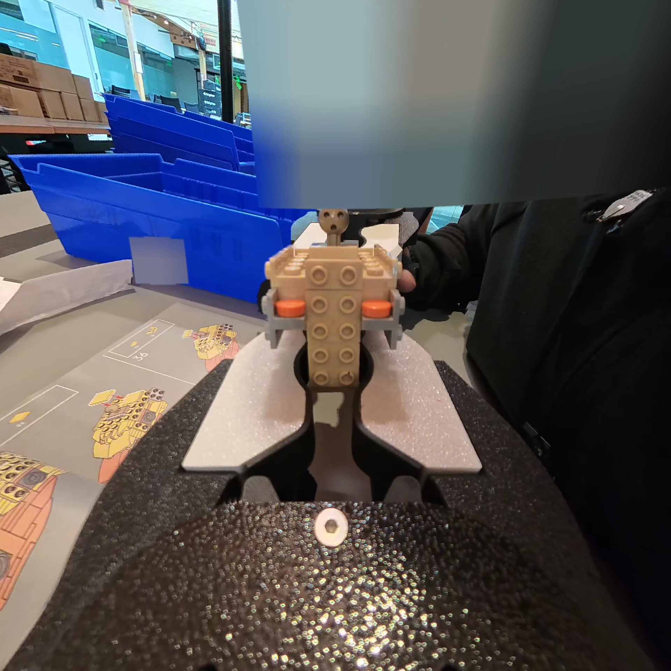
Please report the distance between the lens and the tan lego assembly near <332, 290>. around 77 mm
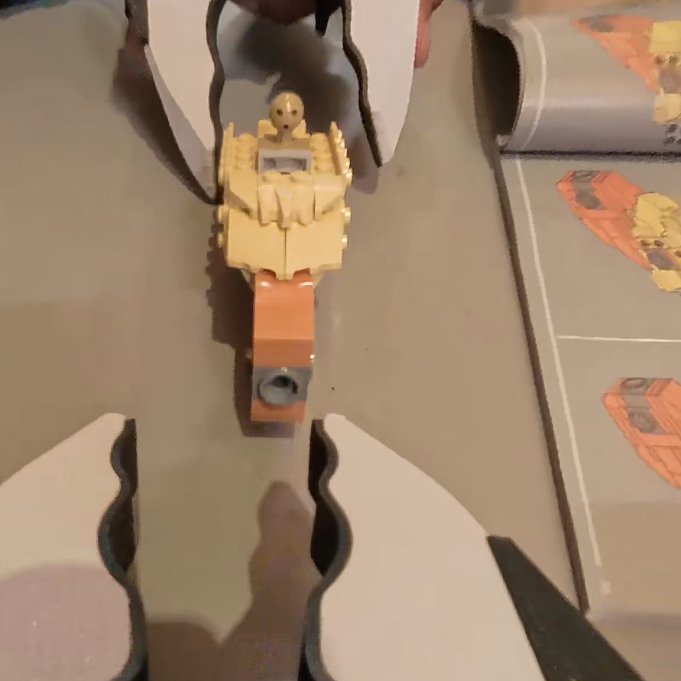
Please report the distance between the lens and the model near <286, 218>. around 182 mm
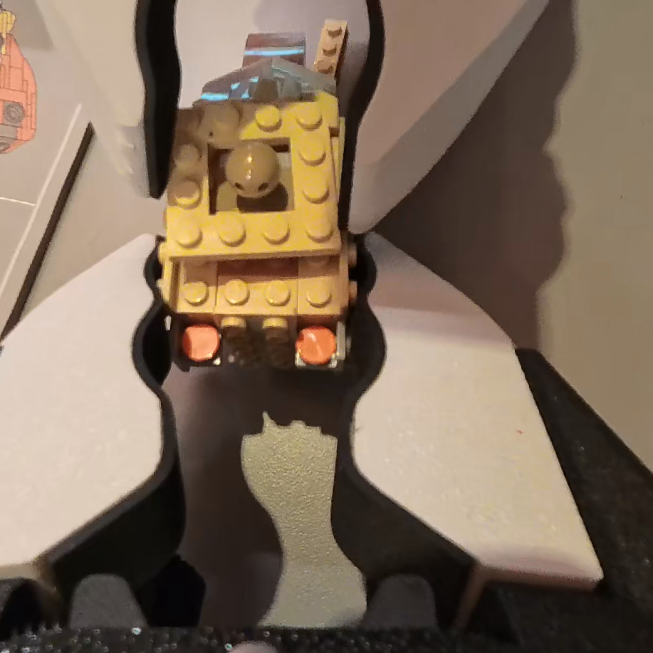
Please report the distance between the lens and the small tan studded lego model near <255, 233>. around 104 mm
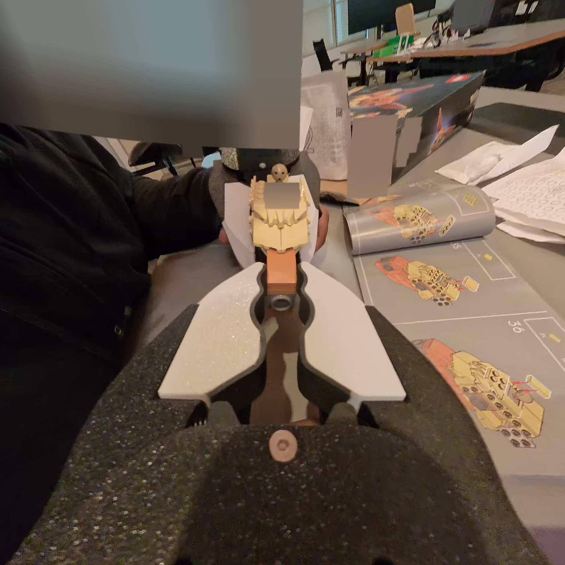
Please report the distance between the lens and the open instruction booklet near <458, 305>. around 190 mm
